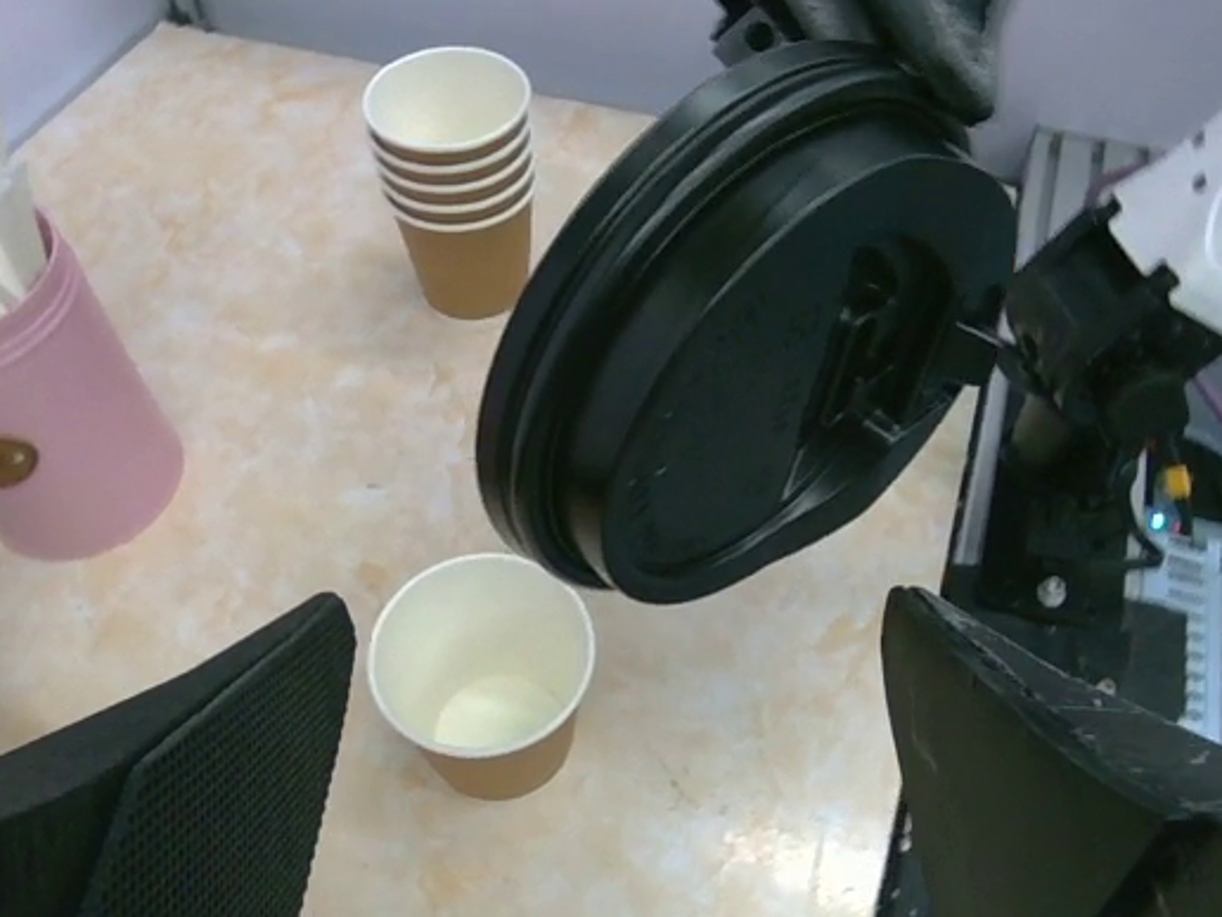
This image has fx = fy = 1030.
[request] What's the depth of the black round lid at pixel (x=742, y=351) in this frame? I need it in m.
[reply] 0.13 m
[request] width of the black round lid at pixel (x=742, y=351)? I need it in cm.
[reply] 8 cm
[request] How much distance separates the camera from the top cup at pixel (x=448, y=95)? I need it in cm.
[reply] 55 cm
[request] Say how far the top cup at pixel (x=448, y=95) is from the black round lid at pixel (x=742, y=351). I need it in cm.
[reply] 48 cm
